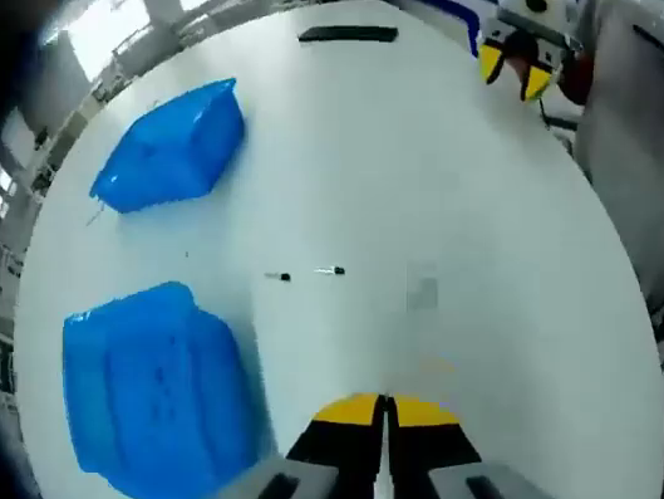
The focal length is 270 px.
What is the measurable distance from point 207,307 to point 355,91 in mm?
256

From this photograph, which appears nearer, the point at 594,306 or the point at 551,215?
the point at 594,306

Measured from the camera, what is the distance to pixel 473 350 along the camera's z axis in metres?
0.132

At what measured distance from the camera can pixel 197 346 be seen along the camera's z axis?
11.3cm

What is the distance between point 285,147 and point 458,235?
16.5 cm

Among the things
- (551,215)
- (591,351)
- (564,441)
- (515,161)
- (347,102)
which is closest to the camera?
(564,441)

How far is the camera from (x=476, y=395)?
11.9 cm

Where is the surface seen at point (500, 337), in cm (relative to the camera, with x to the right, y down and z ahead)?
(10.2, 5.3, 13.1)

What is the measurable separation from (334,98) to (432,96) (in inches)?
4.18

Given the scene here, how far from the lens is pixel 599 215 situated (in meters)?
0.154

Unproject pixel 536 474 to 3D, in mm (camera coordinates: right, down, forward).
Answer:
(124, 143, 82)

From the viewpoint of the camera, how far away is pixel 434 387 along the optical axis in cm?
12.6

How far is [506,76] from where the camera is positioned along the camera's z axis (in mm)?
268

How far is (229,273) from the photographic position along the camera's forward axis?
17.8 centimetres

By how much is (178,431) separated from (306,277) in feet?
0.482

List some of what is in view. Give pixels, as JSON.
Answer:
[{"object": "blue bin", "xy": [155, 394]}]

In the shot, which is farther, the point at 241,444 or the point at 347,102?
the point at 347,102

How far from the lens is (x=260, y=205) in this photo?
20.0 cm
